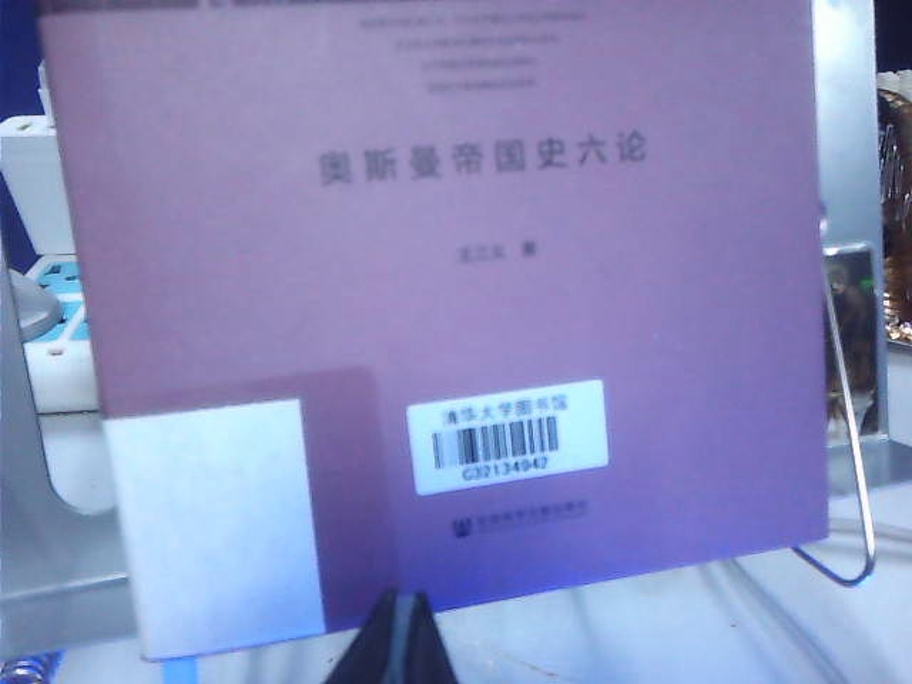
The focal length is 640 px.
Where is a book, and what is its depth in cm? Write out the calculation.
Pixel: (429, 285)
Endpoints: (91, 331), (820, 301)
Apparent span = sqrt((820 - 91)^2 + (331 - 301)^2) = 730 px
True span ≈ 13.9 cm
Depth = focal length * true span / apparent span = 640 * 13.9 / 730 = 12.2 cm
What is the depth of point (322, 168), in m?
0.118
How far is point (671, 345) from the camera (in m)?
0.128
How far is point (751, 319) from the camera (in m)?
0.130
